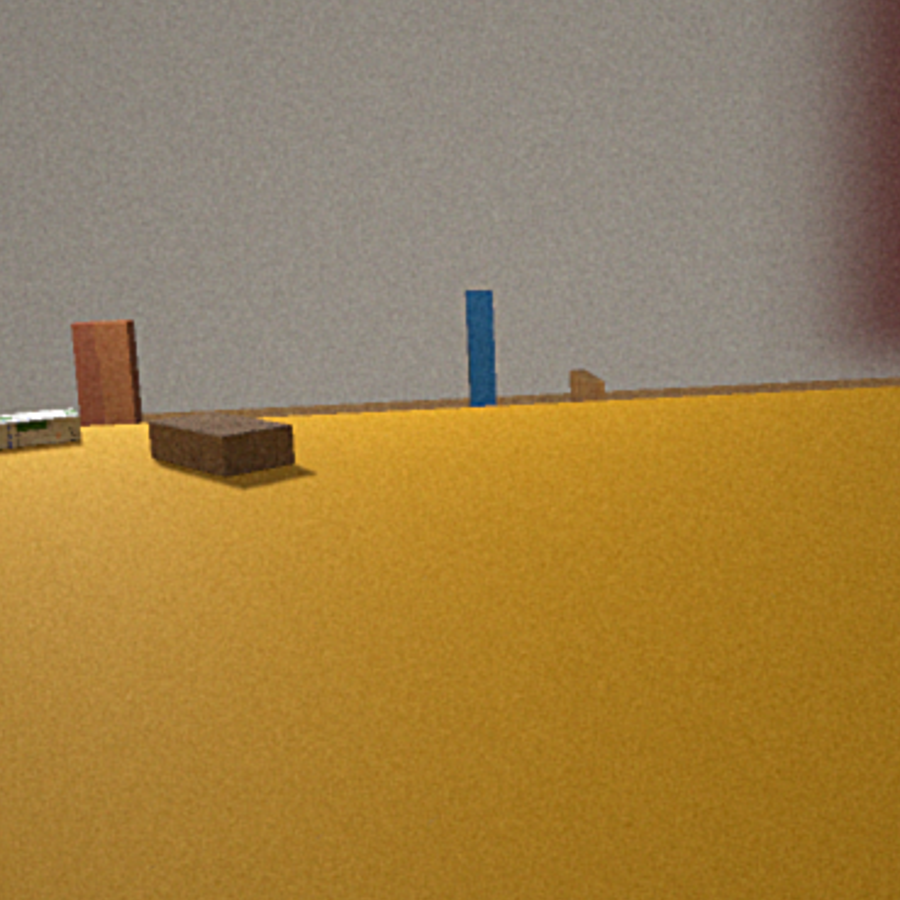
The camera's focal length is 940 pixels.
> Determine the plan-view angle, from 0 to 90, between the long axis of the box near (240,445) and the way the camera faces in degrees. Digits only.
42
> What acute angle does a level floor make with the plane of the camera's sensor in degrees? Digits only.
79
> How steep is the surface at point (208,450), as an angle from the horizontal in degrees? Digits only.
90
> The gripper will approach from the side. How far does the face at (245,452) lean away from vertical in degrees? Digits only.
0
